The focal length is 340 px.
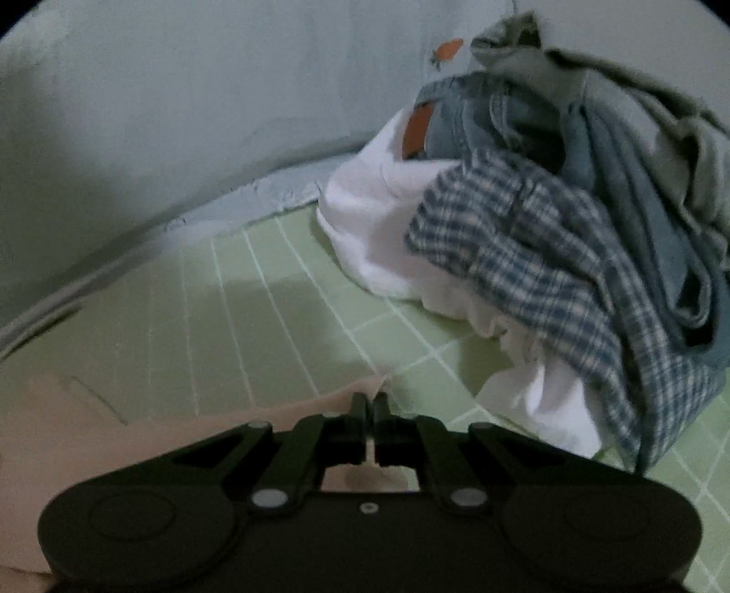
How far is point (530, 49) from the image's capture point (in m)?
0.173

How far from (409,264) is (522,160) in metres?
0.099

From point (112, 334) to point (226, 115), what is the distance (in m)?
0.243

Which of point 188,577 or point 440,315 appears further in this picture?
point 440,315

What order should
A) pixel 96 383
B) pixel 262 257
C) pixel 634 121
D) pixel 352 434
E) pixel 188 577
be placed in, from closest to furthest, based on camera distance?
pixel 188 577 < pixel 352 434 < pixel 634 121 < pixel 96 383 < pixel 262 257

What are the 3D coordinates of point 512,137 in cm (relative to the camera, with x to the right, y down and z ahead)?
(9.9, -12.8, 20.4)

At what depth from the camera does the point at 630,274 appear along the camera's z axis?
11.5 cm

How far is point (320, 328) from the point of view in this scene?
23.4 centimetres

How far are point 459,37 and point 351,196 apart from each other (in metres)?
0.321

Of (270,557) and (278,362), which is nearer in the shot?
(270,557)

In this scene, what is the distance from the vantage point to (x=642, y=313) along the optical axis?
109 mm

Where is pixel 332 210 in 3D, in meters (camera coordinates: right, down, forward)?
(-0.032, -0.085, 0.262)

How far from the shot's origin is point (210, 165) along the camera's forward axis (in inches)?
12.24

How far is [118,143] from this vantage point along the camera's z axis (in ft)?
0.764

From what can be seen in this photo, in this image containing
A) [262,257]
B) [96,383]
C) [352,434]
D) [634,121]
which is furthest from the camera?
[262,257]

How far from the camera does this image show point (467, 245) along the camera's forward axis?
0.150 m

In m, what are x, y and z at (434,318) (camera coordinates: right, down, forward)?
(0.042, 0.000, 0.230)

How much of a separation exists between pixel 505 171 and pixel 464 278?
6.4cm

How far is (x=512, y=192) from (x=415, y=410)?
0.407ft

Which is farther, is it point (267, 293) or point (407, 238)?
point (267, 293)

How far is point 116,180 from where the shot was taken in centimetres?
25.7

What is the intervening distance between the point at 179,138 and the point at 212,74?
0.243 feet

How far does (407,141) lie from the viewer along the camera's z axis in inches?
11.57
